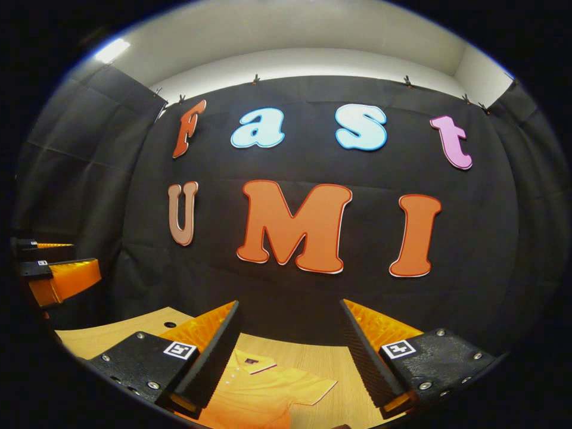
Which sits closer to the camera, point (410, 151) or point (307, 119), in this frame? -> point (410, 151)
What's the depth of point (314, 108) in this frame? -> 25.4 inches
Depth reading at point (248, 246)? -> 23.8 inches
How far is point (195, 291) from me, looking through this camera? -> 26.0 inches
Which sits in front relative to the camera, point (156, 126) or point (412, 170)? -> point (412, 170)
